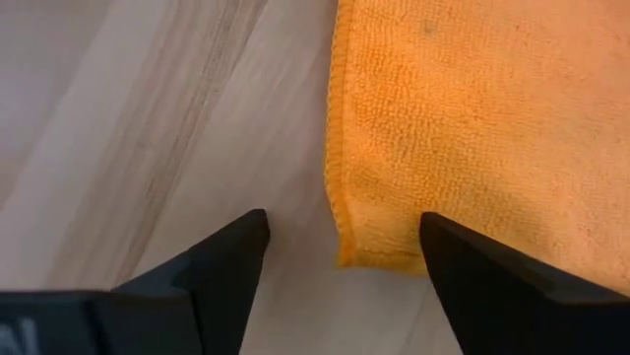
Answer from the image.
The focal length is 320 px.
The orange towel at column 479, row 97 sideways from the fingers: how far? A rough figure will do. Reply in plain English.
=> The arm's lateral step to align the jaws with the orange towel at column 479, row 97 is 0.05 m to the right.
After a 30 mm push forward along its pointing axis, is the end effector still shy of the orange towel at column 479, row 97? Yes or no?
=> no
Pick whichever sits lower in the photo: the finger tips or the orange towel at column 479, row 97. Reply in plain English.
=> The finger tips are lower in the photo.
